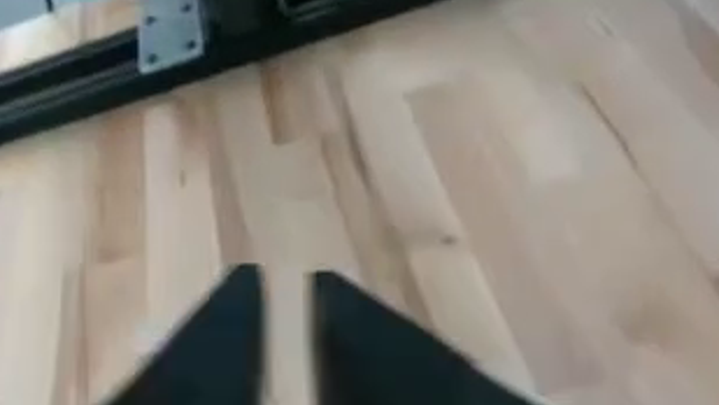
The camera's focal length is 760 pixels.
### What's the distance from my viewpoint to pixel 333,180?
Approximately 49.1 centimeters

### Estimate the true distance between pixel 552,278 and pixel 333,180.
Approximately 14.9 centimeters

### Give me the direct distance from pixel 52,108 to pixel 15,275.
Approximately 16.9 centimeters

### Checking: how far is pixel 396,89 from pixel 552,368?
Approximately 23.5 centimeters

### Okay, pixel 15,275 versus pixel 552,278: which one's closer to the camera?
Pixel 552,278

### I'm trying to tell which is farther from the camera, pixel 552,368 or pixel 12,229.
Pixel 12,229

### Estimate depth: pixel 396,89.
Approximately 54.0 centimeters

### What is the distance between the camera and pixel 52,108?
Approximately 59.3 centimeters

